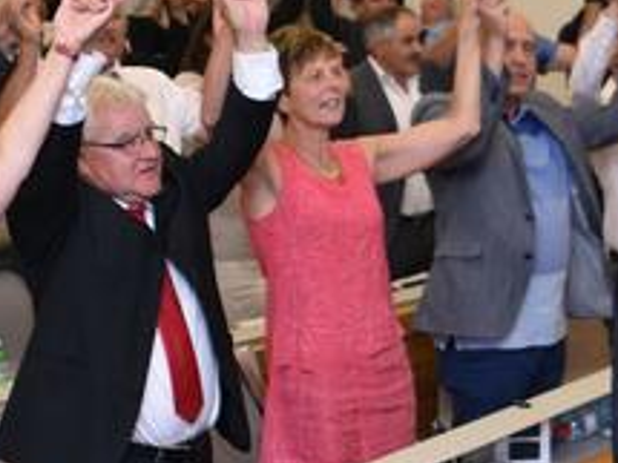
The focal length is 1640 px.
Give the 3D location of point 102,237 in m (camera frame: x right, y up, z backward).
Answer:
(-0.38, -0.01, -3.01)

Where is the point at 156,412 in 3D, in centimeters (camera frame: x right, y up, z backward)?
(-28, -33, -301)

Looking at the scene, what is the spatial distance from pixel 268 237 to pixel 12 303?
5.42ft

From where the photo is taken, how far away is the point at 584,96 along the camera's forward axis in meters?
4.69

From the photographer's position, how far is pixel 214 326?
10.3 ft

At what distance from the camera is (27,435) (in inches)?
118

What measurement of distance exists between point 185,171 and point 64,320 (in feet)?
1.35

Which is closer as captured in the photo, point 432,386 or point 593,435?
point 593,435

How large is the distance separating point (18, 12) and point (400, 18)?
2.32 meters

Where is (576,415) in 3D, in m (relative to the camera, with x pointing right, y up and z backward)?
(0.57, -0.39, -3.48)

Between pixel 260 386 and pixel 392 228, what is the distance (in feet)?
5.42

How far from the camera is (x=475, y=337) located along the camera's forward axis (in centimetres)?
392

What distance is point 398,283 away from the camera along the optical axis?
202 inches

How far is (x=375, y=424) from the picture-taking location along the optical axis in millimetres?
3538

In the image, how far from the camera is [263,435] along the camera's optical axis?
11.8 ft

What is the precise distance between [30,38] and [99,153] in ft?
4.10

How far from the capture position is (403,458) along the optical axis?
10.1 feet

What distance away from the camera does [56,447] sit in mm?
2965

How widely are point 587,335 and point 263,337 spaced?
1321mm
